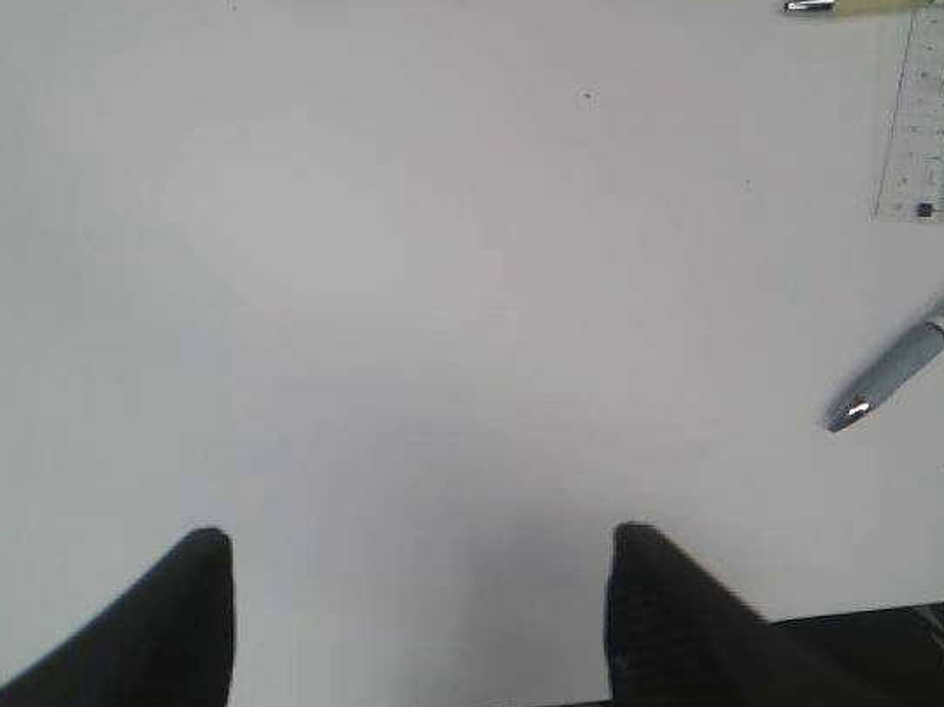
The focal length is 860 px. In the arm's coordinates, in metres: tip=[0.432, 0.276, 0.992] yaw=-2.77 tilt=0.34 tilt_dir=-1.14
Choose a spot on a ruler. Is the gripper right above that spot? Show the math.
Ruler: pixel (927, 128)
Spot straight below the gripper: (423, 426)
Gap right in the image ~ 0.195 m
Gap up in the image ~ 0.120 m
Image right, in the arm's axes = (cos(yaw), sin(yaw)) = (cos(-2.77), sin(-2.77)) = (-0.932, -0.363)
Image up, in the arm's axes = (-sin(yaw), cos(yaw)) = (0.363, -0.932)
Move = gap right * image right + gap up * image up = 0.195 * (-0.932, -0.363) + 0.120 * (0.363, -0.932) = (-0.138, -0.183) m
Goal = tip + move = (0.432, 0.276) + (-0.138, -0.183) = (0.294, 0.093) m
Length of the move = sqrt((-0.138)**2 + (-0.183)**2) = 0.229 m
Lined up (within 0.02 m)? 0.229 >= 0.02, so no
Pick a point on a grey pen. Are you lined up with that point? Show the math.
Grey pen: pixel (927, 338)
Spot straight below the gripper: (423, 426)
Gap right in the image ~ 0.194 m
Gap up in the image ~ 0.038 m
Image right, in the arm's axes = (cos(yaw), sin(yaw)) = (cos(-2.77), sin(-2.77)) = (-0.932, -0.363)
Image up, in the arm's axes = (-sin(yaw), cos(yaw)) = (0.363, -0.932)
Move = gap right * image right + gap up * image up = 0.194 * (-0.932, -0.363) + 0.038 * (0.363, -0.932) = (-0.167, -0.106) m
Goal = tip + move = (0.432, 0.276) + (-0.167, -0.106) = (0.265, 0.170) m
Length of the move = sqrt((-0.167)**2 + (-0.106)**2) = 0.198 m
Lined up (within 0.02 m)? 0.198 >= 0.02, so no
